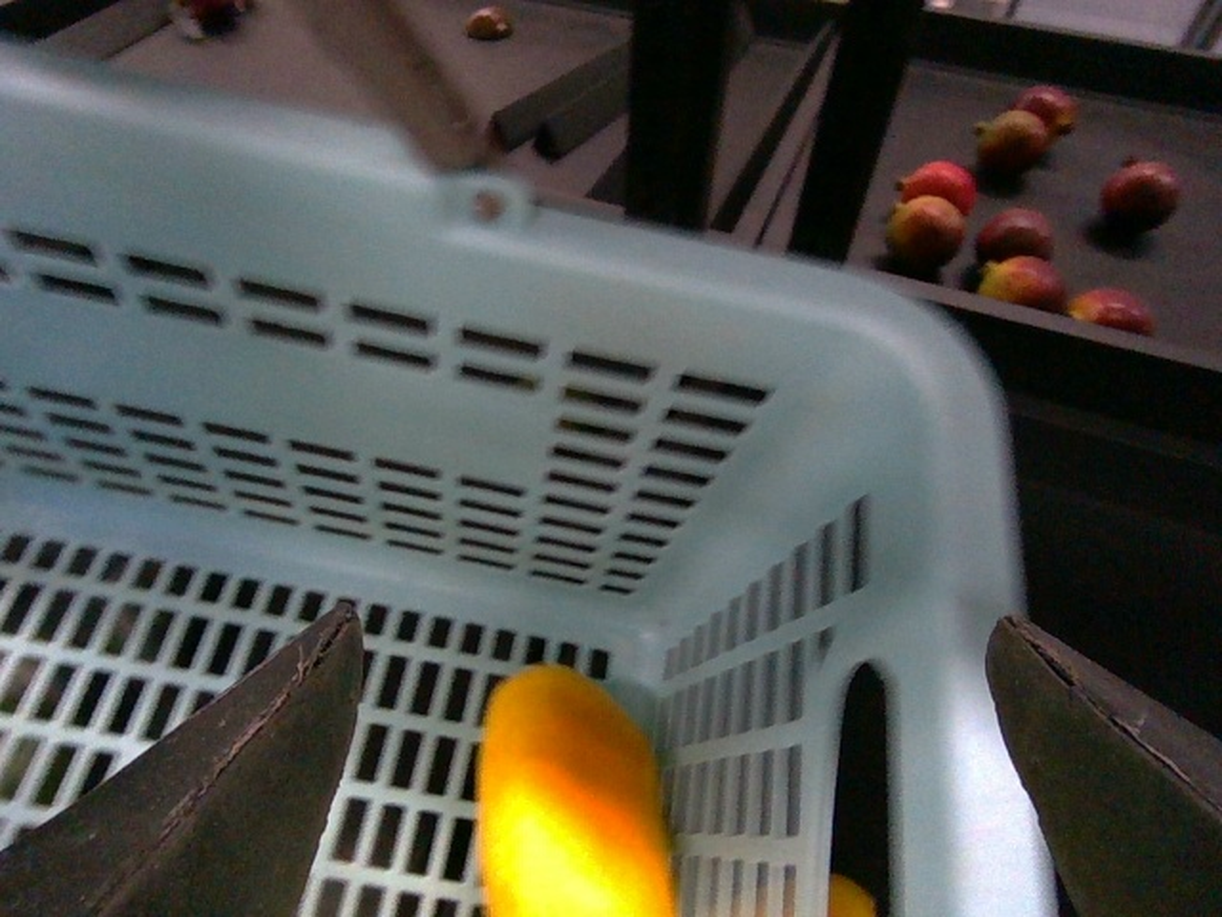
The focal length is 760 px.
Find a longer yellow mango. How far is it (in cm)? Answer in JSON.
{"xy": [575, 845], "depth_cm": 23.8}
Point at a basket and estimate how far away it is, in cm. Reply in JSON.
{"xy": [312, 371], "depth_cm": 22.6}
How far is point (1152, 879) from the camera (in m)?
0.074
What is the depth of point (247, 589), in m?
0.328
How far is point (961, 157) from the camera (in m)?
0.985
